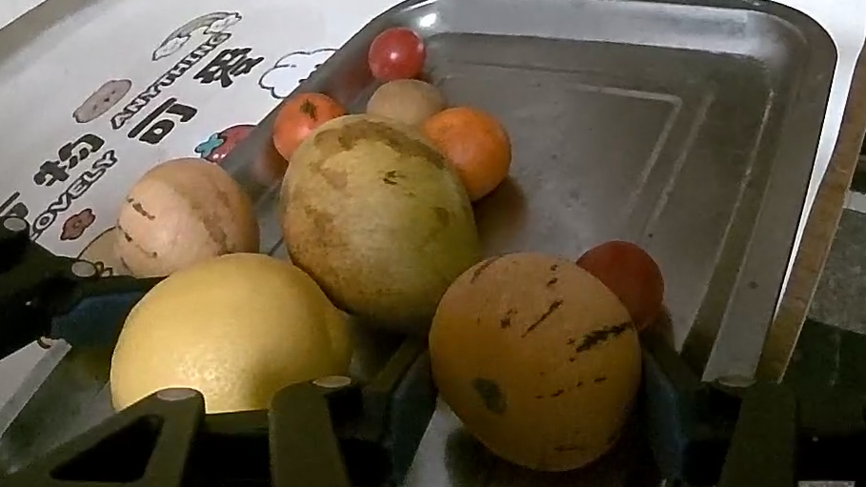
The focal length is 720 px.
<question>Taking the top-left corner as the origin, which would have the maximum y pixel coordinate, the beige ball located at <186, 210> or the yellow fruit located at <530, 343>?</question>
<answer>the yellow fruit</answer>
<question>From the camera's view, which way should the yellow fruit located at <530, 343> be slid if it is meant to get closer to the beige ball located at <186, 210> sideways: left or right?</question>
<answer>left</answer>
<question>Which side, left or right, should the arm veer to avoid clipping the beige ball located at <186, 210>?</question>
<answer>right</answer>
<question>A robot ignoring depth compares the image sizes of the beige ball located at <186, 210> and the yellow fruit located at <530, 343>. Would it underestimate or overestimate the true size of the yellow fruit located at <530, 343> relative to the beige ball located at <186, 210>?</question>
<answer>overestimate</answer>
